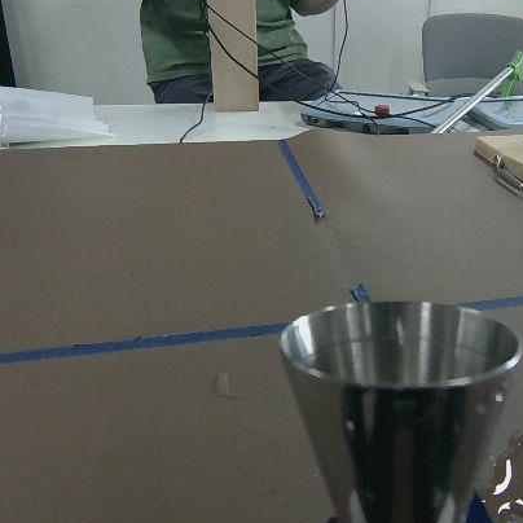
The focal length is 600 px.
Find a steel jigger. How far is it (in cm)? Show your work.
Location: (403, 417)
Endpoints: (302, 417), (499, 417)
Span in the image = 499 - 302 = 197 px
Physical span ≈ 5.4 cm
Depth = focal length × physical span / span in the image = 600 × 5.4 / 197 = 16.4 cm
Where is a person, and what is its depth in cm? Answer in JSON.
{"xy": [172, 14], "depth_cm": 157.0}
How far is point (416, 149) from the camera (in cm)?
69.6
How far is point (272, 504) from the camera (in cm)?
23.6
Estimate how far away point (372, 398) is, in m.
0.151
